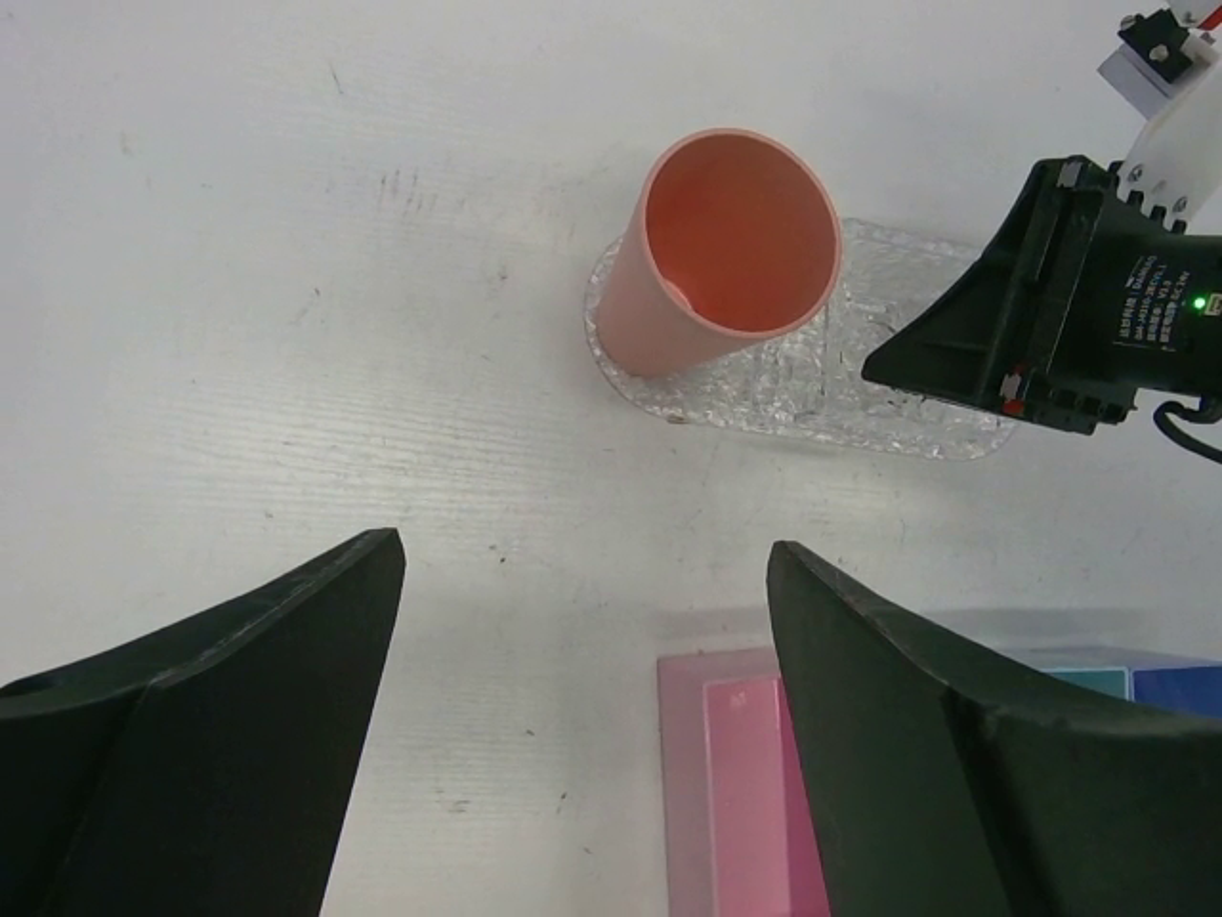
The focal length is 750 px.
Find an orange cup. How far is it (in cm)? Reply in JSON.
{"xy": [728, 262], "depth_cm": 37.9}
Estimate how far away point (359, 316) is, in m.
0.39
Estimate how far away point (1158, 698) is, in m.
0.45
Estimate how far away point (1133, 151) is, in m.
0.27
